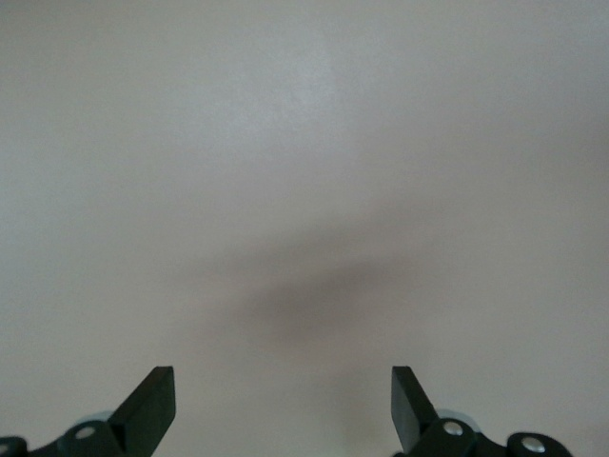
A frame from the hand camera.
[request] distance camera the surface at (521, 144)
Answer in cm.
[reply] 49.4 centimeters
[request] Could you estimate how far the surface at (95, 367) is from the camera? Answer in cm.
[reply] 55.8 centimeters
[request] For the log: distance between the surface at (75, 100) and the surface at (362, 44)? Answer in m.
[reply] 0.377 meters
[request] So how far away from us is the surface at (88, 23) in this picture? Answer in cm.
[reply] 45.6 centimeters
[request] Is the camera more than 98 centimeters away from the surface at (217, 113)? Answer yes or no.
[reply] no
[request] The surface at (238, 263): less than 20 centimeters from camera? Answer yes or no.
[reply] no
